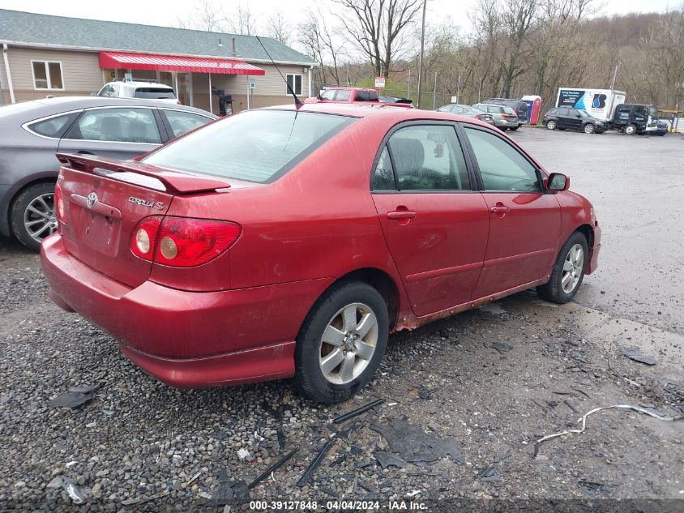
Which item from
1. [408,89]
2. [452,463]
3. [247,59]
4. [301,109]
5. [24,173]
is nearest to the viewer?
[452,463]

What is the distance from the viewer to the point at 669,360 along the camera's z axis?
3901 mm

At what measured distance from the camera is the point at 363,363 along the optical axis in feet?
10.2

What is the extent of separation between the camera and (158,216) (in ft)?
7.78

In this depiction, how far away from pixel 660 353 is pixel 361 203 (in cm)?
276

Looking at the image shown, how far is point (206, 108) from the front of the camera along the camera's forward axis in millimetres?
33475

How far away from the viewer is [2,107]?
18.9 feet

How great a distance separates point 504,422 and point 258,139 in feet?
7.20

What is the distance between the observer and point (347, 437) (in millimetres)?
2770

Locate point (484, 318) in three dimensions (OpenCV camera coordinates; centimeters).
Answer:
(121, 53, 450)

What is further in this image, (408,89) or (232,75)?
(408,89)

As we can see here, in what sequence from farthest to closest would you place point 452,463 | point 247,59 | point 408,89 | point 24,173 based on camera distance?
point 408,89, point 247,59, point 24,173, point 452,463

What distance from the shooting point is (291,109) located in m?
3.55

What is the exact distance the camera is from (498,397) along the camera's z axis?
10.6ft

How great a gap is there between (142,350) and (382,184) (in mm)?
1580

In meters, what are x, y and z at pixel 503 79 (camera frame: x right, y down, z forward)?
(16.14, -17.72, 52.67)

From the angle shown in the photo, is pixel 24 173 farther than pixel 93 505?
Yes

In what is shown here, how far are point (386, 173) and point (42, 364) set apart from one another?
7.95 ft

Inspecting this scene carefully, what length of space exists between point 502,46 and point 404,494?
5609 centimetres

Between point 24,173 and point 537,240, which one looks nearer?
point 537,240

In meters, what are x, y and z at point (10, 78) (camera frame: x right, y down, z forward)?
(-15.71, -8.46, 25.06)

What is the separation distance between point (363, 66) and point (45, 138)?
4995cm

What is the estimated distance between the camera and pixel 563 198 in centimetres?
456
